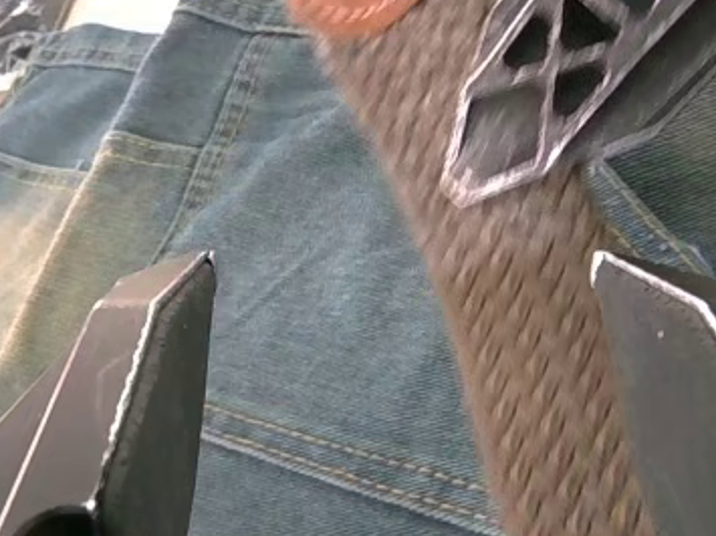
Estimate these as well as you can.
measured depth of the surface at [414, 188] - 138 mm
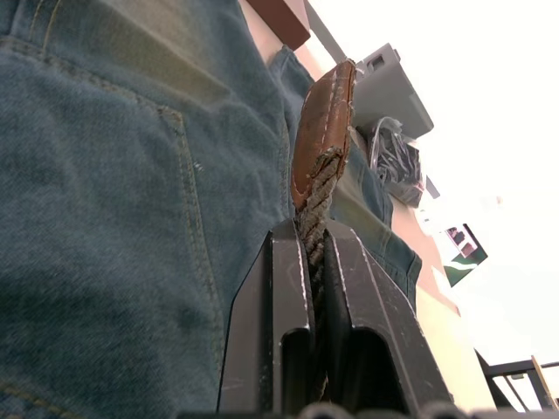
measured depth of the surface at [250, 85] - 300 mm
